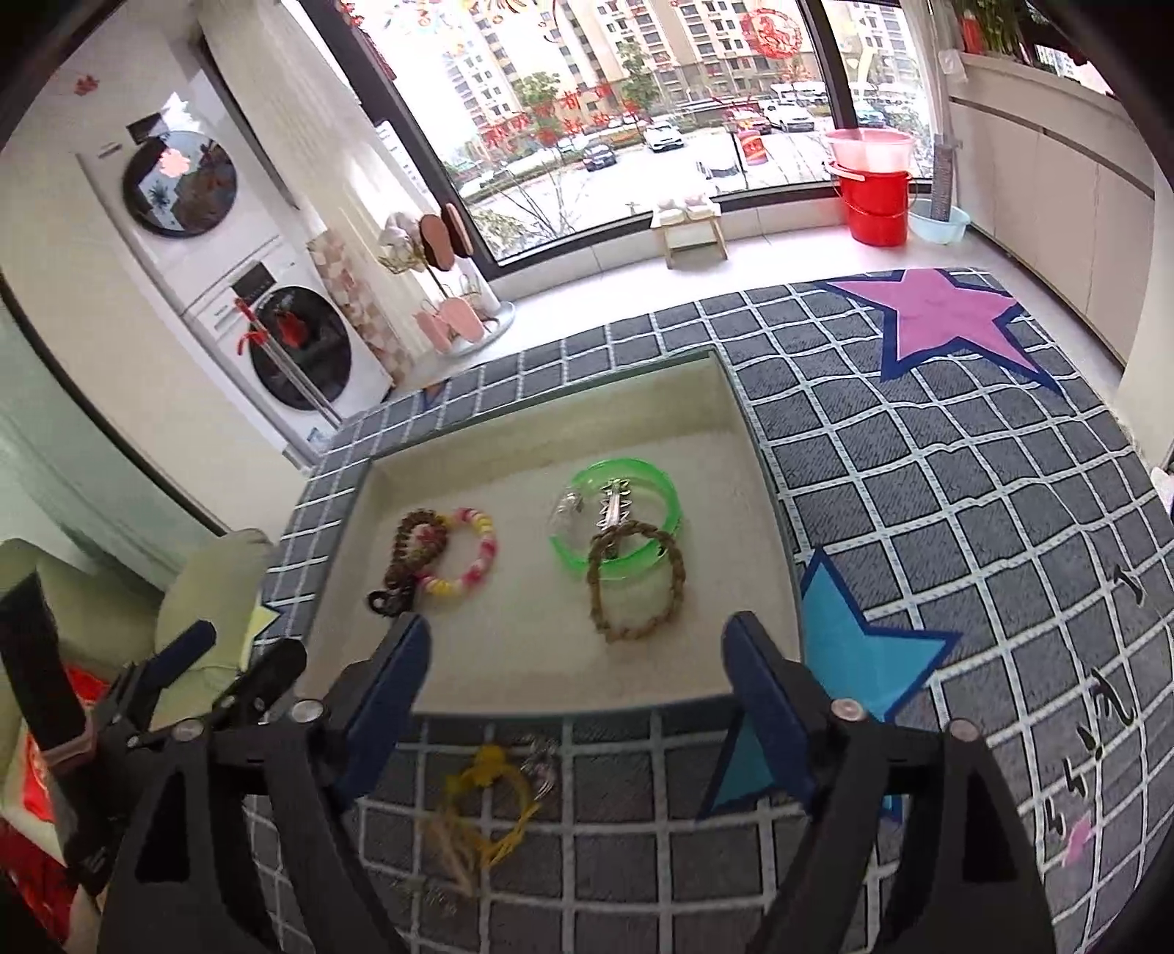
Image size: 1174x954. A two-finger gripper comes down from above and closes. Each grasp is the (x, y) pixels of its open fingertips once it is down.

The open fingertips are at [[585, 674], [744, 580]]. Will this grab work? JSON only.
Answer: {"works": false, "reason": "slips"}

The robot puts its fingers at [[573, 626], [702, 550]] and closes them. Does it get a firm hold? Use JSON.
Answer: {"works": true}

